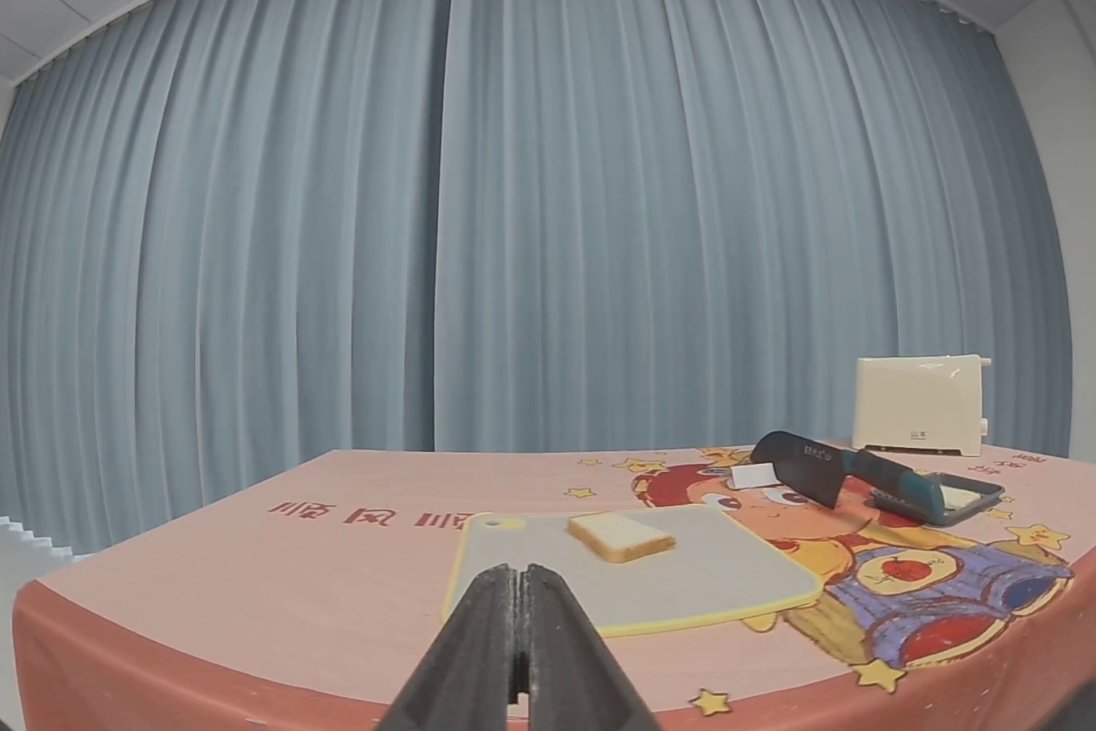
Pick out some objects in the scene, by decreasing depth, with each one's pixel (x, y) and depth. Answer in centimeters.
- bread slice: [616, 537], 31.0 cm
- grey cutting board: [716, 570], 26.3 cm

